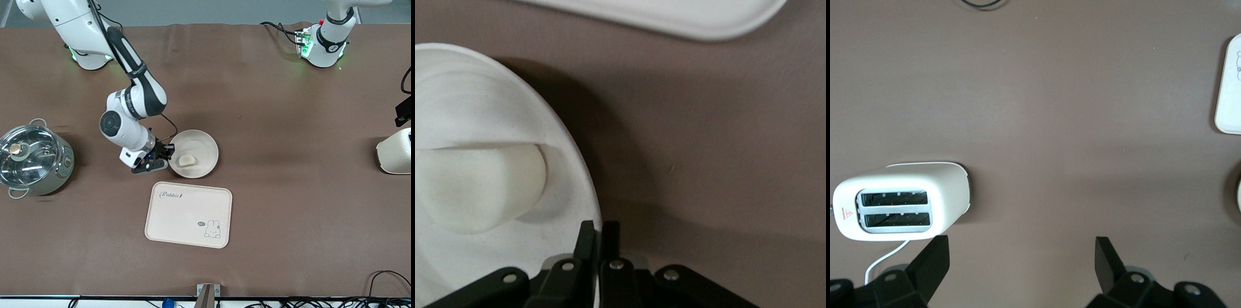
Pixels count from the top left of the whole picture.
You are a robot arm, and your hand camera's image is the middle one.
Prompt: Is the bun @ [478, 187] small enough across to fit a 6.2 centimetres opening?
A. Yes
B. No
Response: A

Prompt: Report the depth value at the bun @ [478, 187].
A. 15.4 centimetres
B. 28.2 centimetres
Response: A

